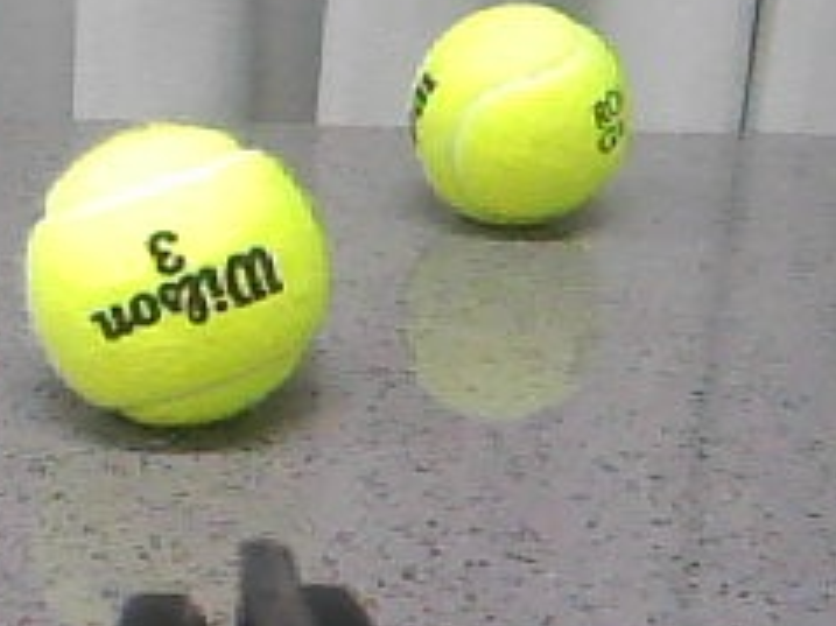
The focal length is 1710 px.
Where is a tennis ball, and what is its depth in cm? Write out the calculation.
Location: (176, 250)
Opposite edges: (44, 210), (307, 341)
Size in the image = √((307 - 44)² + (341 - 210)²) = 294 px
Physical size ≈ 6.8 cm
Distance from the camera = focal length × physical size / size in the image = 1710 × 6.8 / 294 = 39.6 cm
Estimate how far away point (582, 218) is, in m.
0.57
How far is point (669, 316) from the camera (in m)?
0.48
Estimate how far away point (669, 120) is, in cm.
67.2
